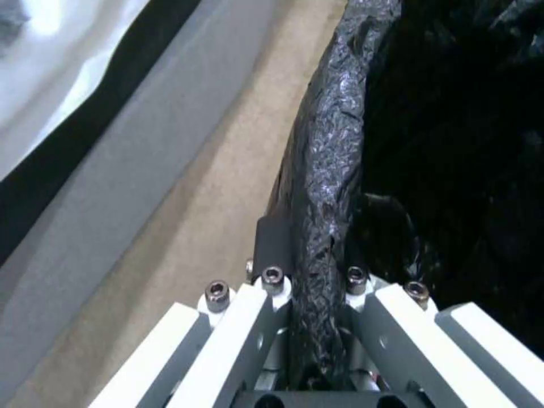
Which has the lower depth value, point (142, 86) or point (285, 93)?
point (142, 86)
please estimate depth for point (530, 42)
16.3 centimetres
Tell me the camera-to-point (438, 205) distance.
22.8 centimetres
